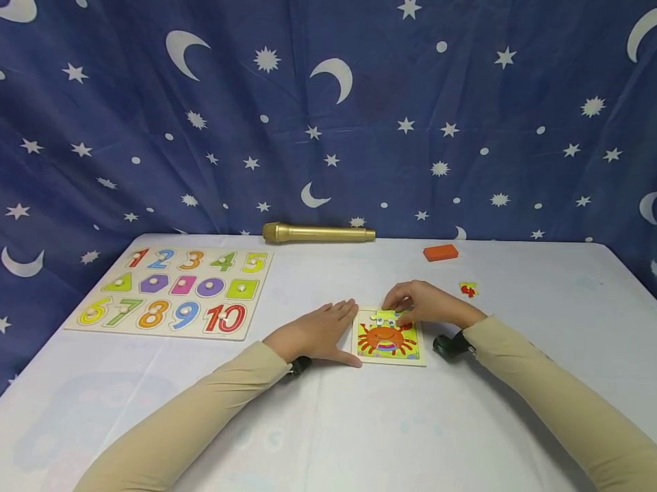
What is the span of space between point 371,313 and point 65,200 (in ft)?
1.849

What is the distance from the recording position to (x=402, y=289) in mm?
509

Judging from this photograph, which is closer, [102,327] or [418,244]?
[102,327]

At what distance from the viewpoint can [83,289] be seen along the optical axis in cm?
60.8

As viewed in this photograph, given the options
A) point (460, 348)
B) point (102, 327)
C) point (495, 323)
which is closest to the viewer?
point (495, 323)

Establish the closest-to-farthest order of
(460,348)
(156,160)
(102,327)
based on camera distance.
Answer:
1. (460,348)
2. (102,327)
3. (156,160)

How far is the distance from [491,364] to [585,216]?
462 mm

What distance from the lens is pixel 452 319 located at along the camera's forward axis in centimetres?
46.2

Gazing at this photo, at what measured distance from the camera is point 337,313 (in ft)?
1.690

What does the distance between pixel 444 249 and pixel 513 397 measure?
1.011 ft

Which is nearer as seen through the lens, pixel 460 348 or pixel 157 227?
pixel 460 348

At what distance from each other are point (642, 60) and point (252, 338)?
718 millimetres

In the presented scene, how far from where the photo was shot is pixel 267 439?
0.403 m

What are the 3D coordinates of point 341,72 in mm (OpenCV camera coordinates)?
(19, -275, 467)

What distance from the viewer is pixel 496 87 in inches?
18.66

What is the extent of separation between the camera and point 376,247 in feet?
2.235

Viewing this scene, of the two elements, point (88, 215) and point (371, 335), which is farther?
point (88, 215)

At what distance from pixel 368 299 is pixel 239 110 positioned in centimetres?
39.9

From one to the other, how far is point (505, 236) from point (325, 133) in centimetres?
44.9

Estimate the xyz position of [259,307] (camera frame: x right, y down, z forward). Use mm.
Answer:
(-117, 117, 559)

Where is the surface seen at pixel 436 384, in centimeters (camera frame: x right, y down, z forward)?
(15.1, 21.3, 45.0)

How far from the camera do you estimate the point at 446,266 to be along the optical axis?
2.037ft

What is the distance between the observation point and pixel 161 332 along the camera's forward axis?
52.1cm
